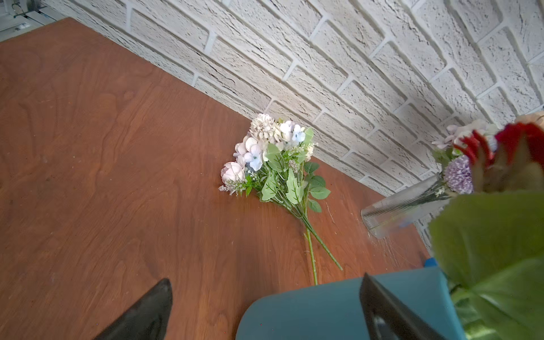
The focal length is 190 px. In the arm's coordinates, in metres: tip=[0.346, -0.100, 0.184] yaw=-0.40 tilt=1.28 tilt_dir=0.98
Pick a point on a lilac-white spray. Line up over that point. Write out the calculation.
Lilac-white spray: at (274, 158)
Going straight down, the gripper lands at: (181, 328)
Offset right in the picture: about 0.073 m
Offset up in the picture: about 0.218 m
Picture right, in the arm's axes = (cos(yaw), sin(yaw)) = (cos(-0.40), sin(-0.40)) = (0.921, -0.389)
Picture up, in the arm's axes = (-sin(yaw), cos(yaw)) = (0.389, 0.921)
Move = offset right * picture right + offset up * picture up = 0.073 * (0.921, -0.389) + 0.218 * (0.389, 0.921) = (0.152, 0.172) m
Goal = tip + move = (0.346, -0.100) + (0.152, 0.172) = (0.498, 0.072) m
Distance to move = sqrt(0.152^2 + 0.172^2) = 0.230 m
Lined up before the move (within 0.02 m)? 0.230 >= 0.02, so no
